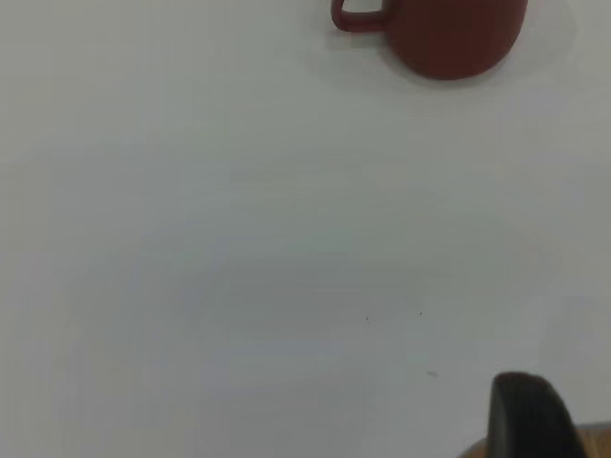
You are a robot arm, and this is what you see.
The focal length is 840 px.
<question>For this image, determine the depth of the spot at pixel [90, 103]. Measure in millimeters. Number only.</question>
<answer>550</answer>
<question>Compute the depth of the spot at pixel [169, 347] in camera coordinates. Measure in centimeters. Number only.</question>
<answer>47.8</answer>
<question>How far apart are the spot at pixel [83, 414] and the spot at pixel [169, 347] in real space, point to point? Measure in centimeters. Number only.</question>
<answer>5.7</answer>
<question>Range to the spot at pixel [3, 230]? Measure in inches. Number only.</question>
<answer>20.1</answer>
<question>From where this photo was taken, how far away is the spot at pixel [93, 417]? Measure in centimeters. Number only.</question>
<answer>46.2</answer>
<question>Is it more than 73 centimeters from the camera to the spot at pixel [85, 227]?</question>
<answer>Nope</answer>
